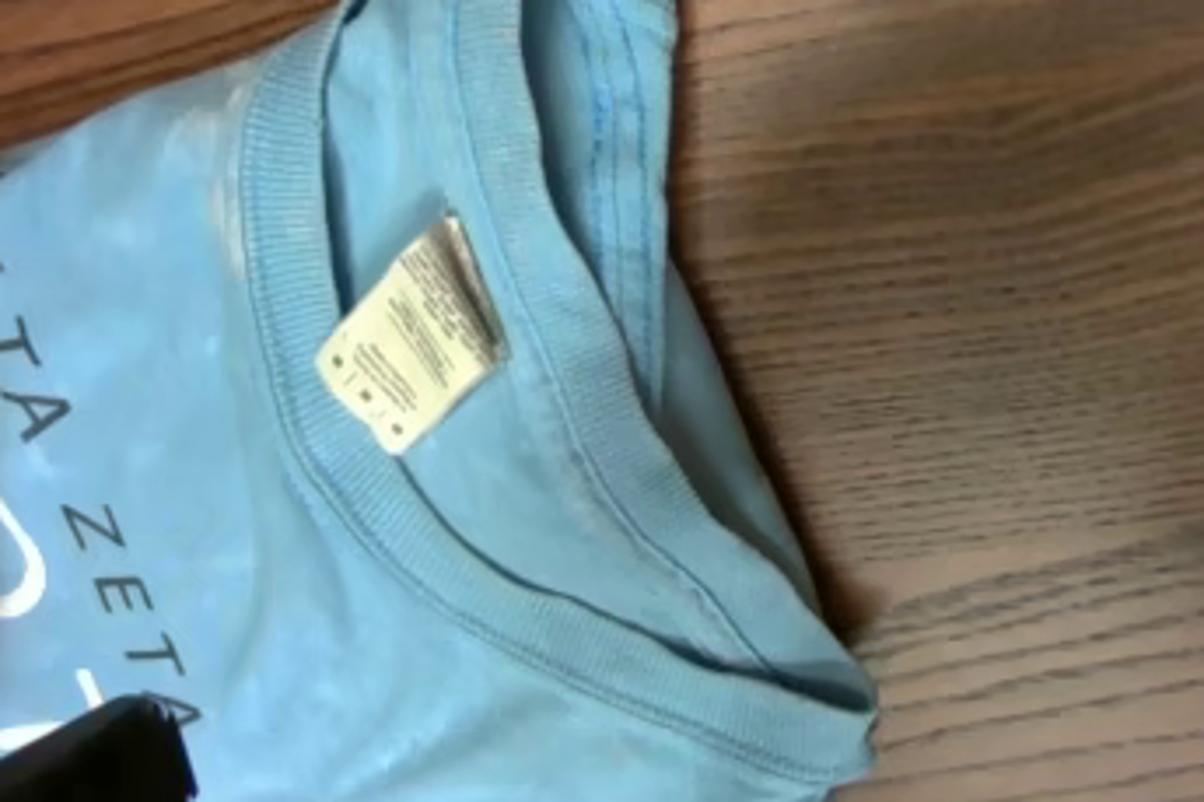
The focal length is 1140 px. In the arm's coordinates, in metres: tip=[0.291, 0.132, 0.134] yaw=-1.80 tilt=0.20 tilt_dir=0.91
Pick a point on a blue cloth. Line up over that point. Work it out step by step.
Blue cloth: at (488, 649)
Going straight down, the gripper lands at: (847, 281)
Gap right in the picture ≈ -0.072 m
Gap up in the picture ≈ -0.080 m
Picture right, in the arm's axes = (cos(yaw), sin(yaw)) = (cos(-1.80), sin(-1.80)) = (-0.227, -0.974)
Picture up, in the arm's axes = (-sin(yaw), cos(yaw)) = (0.974, -0.227)
Move = gap right * picture right + gap up * picture up = -0.072 * (-0.227, -0.974) + (-0.080) * (0.974, -0.227) = (-0.062, 0.088) m
New position = tip + move = (0.291, 0.132) + (-0.062, 0.088) = (0.229, 0.220) m
Distance to move = sqrt((-0.062)^2 + 0.088^2) = 0.108 m
Lined up before the move (within 0.02 m)? 0.108 >= 0.02, so no
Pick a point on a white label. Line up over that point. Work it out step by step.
White label: at (411, 351)
Going straight down, the gripper lands at: (847, 281)
Gap right in the picture ≈ -0.082 m
Gap up in the picture ≈ -0.011 m
Picture right, in the arm's axes = (cos(yaw), sin(yaw)) = (cos(-1.80), sin(-1.80)) = (-0.227, -0.974)
Picture up, in the arm's axes = (-sin(yaw), cos(yaw)) = (0.974, -0.227)
Move = gap right * picture right + gap up * picture up = -0.082 * (-0.227, -0.974) + (-0.011) * (0.974, -0.227) = (0.008, 0.082) m
New position = tip + move = (0.291, 0.132) + (0.008, 0.082) = (0.299, 0.214) m
Distance to move = sqrt(0.008^2 + 0.082^2) = 0.082 m
Lined up before the move (within 0.02 m)? 0.082 >= 0.02, so no
